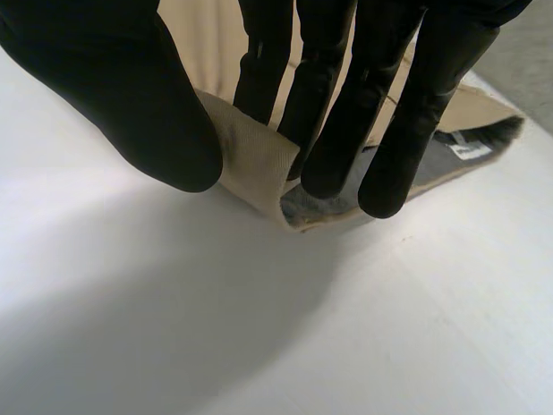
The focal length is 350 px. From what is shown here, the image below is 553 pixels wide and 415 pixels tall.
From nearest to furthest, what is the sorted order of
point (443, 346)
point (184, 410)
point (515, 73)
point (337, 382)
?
point (184, 410)
point (337, 382)
point (443, 346)
point (515, 73)

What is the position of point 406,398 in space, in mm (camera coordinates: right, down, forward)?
(51, 74, 137)

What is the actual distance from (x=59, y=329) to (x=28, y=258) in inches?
1.05

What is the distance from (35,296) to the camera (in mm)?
107

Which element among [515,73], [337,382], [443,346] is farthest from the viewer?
[515,73]

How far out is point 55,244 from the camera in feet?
0.391

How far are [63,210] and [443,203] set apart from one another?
0.228 meters

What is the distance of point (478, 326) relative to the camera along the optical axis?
0.180 metres

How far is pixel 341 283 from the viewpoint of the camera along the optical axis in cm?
15.9

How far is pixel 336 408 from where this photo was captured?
12.2 centimetres

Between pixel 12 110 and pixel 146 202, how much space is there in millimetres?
71

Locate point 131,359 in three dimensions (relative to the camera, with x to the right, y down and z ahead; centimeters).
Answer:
(-4.4, 4.7, 10.7)

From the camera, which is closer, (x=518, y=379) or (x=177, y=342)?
(x=177, y=342)

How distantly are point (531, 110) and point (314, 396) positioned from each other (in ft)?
2.110

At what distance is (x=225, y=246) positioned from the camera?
146 mm

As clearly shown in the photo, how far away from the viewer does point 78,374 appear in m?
0.100

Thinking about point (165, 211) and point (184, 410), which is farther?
point (165, 211)

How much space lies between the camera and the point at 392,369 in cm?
14.2

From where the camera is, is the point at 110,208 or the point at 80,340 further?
the point at 110,208

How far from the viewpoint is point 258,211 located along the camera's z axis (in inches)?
6.51

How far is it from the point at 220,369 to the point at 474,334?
5.19 inches

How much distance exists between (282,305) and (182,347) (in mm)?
42

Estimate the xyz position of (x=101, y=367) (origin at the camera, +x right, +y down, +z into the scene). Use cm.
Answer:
(-5.2, 4.7, 10.3)
